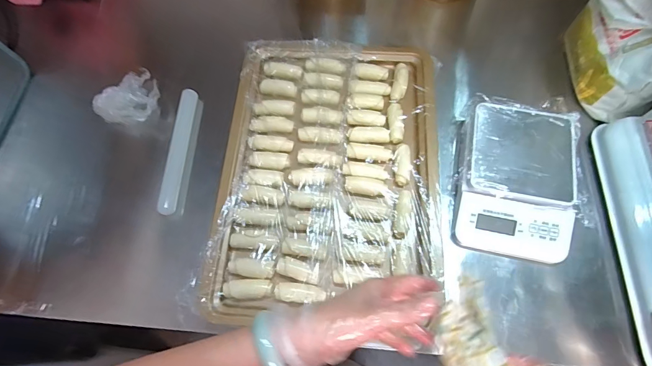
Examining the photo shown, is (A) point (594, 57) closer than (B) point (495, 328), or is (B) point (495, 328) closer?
(B) point (495, 328)

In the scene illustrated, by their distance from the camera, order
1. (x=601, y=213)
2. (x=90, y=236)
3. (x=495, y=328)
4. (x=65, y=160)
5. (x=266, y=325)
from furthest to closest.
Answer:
(x=90, y=236)
(x=65, y=160)
(x=601, y=213)
(x=495, y=328)
(x=266, y=325)

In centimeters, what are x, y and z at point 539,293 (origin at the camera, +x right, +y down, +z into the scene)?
(30.8, 15.9, 51.7)

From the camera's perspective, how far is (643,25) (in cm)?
53.9

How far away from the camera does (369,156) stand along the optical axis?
1.891 feet

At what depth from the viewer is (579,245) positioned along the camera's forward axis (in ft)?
1.716

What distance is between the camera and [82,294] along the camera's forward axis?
2.893 feet

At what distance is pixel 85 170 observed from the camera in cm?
82.2

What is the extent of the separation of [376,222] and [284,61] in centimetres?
34.5

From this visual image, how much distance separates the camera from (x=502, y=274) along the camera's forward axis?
522mm

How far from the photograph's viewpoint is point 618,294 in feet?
1.699

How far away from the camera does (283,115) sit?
23.98 inches

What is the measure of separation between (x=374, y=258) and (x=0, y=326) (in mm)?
818

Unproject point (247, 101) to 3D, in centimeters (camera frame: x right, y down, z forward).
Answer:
(-13.5, -14.0, 61.4)

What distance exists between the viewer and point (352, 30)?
0.807 metres

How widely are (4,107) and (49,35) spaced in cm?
21.9

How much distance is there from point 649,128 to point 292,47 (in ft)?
1.913

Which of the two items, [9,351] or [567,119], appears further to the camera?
[9,351]

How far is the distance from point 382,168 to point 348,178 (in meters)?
0.057

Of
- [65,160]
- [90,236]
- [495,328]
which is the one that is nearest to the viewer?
[495,328]

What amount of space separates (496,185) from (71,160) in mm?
832

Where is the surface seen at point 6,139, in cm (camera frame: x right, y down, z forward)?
(-57.5, -7.8, 64.5)

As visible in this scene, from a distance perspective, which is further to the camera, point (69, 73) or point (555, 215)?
point (69, 73)
